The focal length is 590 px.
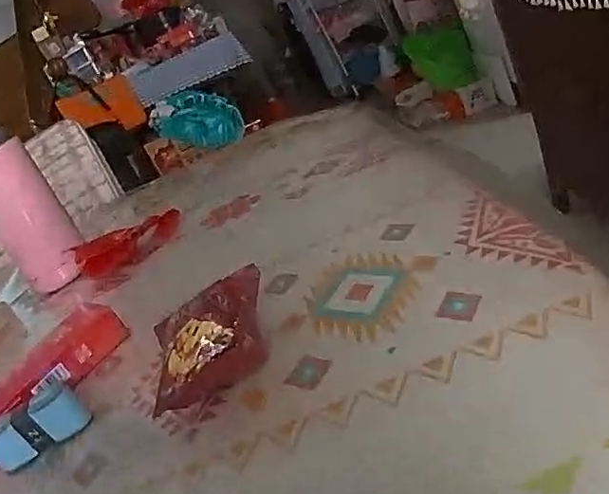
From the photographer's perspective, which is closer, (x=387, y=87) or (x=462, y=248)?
(x=462, y=248)

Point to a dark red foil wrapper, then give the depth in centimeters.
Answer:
(211, 341), 24.3 centimeters

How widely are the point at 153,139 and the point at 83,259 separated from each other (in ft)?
7.585

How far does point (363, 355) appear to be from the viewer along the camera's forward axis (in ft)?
0.801

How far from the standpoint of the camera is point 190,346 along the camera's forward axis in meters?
0.244

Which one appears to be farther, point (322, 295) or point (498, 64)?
point (498, 64)

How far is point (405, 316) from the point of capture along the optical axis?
25.7cm

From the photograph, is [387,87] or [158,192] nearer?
[158,192]

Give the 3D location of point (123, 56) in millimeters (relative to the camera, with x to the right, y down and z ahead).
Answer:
(-937, -1088, 2975)

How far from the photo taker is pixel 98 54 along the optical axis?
296.3 cm

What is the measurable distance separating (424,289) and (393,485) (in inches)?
4.46

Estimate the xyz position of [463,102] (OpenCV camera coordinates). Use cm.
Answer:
(81.3, -77.9, 290.1)

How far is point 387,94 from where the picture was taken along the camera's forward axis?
3333 millimetres

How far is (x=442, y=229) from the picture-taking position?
0.314 m

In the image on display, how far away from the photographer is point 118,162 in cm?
275.7

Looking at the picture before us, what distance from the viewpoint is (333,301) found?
29.2cm

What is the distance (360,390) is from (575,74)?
54.84 inches

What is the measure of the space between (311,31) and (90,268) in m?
3.781
